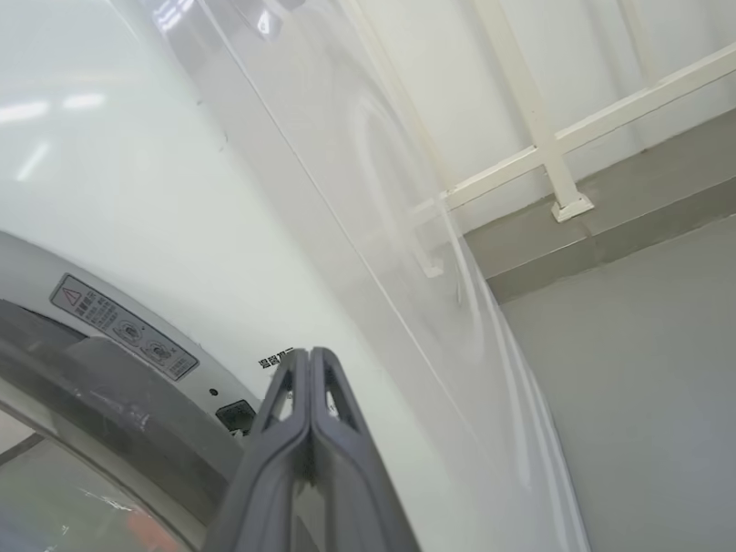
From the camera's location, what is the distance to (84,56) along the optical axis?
12.1 centimetres

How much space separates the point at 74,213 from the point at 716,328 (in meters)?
0.804

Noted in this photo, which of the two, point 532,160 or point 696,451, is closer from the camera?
point 696,451

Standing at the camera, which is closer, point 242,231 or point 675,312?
point 242,231

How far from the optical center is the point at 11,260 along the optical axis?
14.5 cm

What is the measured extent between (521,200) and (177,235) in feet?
3.218

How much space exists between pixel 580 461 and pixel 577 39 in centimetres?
72.2

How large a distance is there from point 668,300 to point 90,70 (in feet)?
2.801

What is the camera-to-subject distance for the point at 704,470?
54.5 centimetres

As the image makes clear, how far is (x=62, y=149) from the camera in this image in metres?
0.132

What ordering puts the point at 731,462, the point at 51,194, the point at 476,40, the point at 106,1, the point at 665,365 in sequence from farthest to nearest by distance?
the point at 476,40 → the point at 665,365 → the point at 731,462 → the point at 51,194 → the point at 106,1

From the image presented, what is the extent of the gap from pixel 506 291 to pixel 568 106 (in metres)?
0.376

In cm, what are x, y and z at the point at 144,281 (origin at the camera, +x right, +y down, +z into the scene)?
(-8.1, 0.2, 15.0)

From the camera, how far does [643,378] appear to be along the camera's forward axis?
2.221 feet

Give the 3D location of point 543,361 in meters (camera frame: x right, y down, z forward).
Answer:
(0.285, 0.142, 0.791)

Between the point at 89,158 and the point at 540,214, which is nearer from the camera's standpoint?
the point at 89,158

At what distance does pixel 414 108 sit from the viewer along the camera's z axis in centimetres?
91.7

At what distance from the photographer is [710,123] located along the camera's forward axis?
962 mm

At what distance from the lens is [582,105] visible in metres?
0.926

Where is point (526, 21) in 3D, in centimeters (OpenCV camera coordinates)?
(28.2, -46.0, 86.0)

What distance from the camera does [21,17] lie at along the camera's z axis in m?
0.117

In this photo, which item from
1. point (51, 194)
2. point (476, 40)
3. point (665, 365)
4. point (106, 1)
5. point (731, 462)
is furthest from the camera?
point (476, 40)

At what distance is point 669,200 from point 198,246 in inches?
36.57
